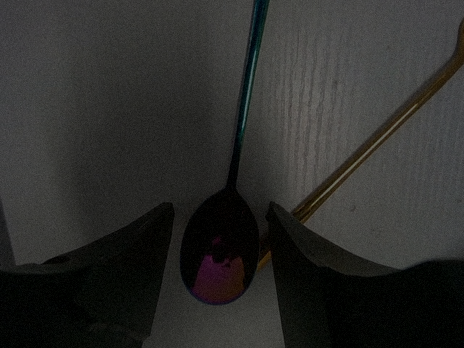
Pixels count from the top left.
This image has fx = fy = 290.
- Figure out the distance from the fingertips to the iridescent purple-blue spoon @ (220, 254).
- roughly 0.9 inches
